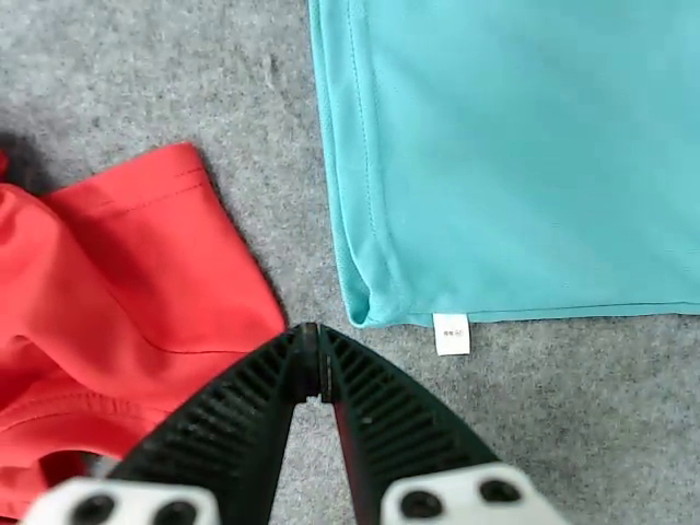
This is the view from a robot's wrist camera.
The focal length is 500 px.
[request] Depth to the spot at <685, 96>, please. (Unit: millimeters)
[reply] 206 mm
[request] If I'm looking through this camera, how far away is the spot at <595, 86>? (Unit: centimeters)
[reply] 20.5 cm
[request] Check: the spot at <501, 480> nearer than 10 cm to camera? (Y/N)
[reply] Y
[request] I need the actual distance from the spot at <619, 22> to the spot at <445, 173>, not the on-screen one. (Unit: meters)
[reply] 0.091 m
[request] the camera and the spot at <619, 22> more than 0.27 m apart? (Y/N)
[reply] N
